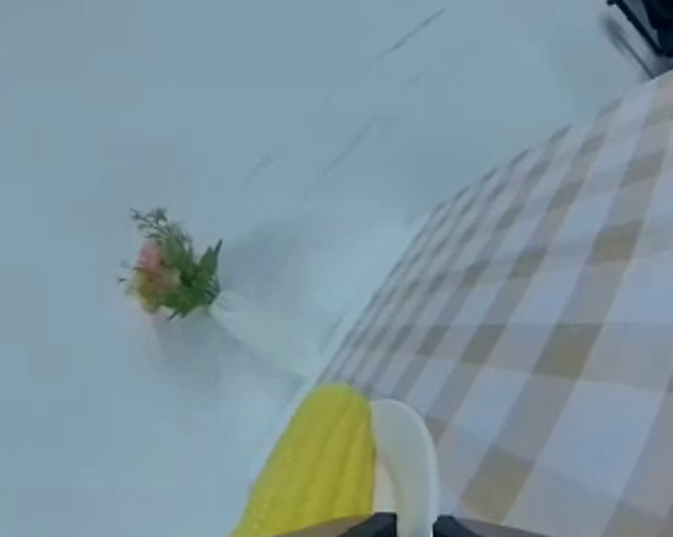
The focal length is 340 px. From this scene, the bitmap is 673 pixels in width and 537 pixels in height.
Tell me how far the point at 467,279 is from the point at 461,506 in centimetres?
20.3

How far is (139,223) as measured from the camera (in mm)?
661

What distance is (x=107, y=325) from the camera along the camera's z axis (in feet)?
2.051

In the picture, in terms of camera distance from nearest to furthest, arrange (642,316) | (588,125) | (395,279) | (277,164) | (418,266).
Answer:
(642,316), (588,125), (418,266), (395,279), (277,164)

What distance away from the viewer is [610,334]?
0.372 ft

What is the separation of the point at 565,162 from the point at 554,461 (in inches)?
11.05

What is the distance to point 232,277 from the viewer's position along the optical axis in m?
0.662

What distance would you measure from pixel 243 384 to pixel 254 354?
6.6 cm

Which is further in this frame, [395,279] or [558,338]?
[395,279]

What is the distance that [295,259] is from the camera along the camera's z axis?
0.693 m

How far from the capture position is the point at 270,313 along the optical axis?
664 millimetres

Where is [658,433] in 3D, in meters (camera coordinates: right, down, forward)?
(0.099, 0.049, 0.068)

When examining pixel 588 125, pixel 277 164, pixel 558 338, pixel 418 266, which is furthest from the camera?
pixel 277 164

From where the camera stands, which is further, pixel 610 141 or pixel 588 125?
pixel 588 125

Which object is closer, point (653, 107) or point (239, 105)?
point (653, 107)

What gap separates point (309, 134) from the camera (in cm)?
73.7

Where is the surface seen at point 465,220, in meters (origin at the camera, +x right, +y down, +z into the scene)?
(0.158, -0.064, 0.411)

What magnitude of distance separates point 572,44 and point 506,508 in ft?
5.053

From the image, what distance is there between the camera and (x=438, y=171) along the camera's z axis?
789 mm

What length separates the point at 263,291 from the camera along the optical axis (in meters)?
0.672

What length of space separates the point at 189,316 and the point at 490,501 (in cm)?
64.2

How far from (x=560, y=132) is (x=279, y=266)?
52.5 centimetres

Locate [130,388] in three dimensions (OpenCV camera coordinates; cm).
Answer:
(-40.8, 21.1, 61.6)
